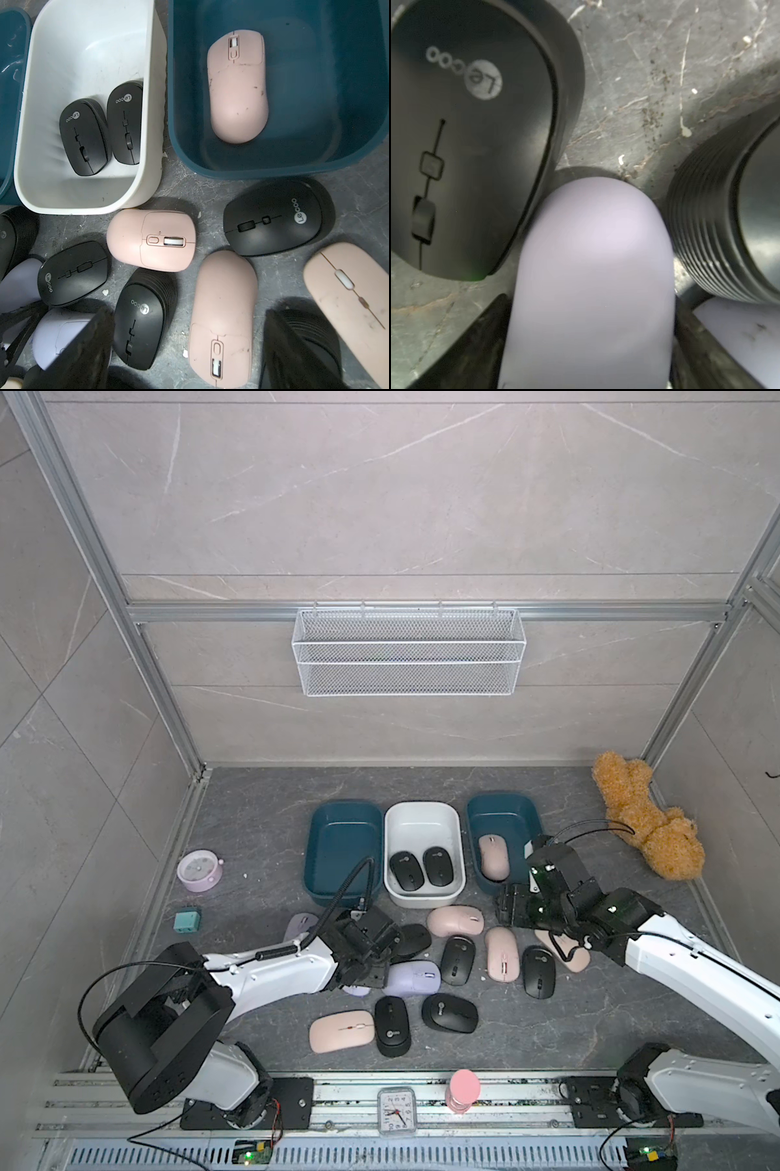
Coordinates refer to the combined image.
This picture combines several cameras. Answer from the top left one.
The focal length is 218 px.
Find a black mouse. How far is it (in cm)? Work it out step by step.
Position in the image: (144, 319)
Endpoints: (116, 307), (168, 327)
Apparent size = √((168 - 116)² + (327 - 307)²) = 56 px
True size ≈ 5.9 cm
Depth = focal length · true size / apparent size = 218 · 5.9 / 56 = 23.0 cm
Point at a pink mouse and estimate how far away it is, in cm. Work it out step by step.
Position in the image: (223, 319)
Endpoints: (191, 316), (253, 321)
Apparent size = √((253 - 191)² + (321 - 316)²) = 62 px
True size ≈ 5.4 cm
Depth = focal length · true size / apparent size = 218 · 5.4 / 62 = 19.0 cm
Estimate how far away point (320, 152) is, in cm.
20.9
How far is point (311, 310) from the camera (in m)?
0.200
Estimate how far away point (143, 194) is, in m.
0.219
